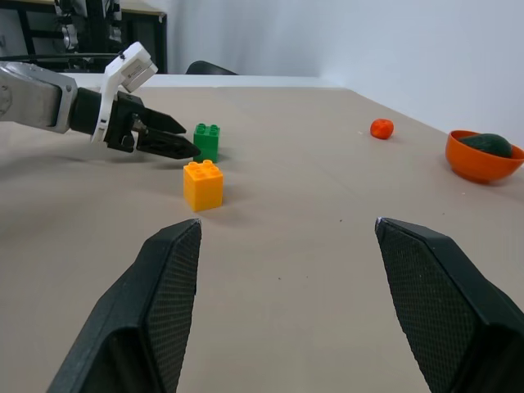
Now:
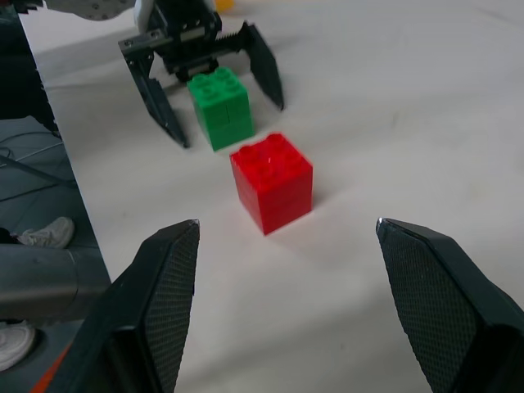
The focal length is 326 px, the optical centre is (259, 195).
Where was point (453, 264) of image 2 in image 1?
on the gripper
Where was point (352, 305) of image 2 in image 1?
out of view
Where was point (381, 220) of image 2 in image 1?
on the gripper
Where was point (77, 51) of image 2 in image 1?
[19, 230]
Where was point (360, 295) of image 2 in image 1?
out of view
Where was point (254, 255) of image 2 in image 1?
out of view
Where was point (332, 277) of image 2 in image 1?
out of view
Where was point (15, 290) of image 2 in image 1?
out of view
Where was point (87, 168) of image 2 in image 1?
out of view
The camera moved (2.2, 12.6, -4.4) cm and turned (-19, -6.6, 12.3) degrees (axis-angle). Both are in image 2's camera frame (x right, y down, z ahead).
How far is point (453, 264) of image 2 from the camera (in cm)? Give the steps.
In image 1: it moves with the camera, so can't triangulate
Depth ≈ 6.9 cm
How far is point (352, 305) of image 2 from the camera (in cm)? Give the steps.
In image 1: out of view, so can't triangulate
Depth ≈ 13.7 cm
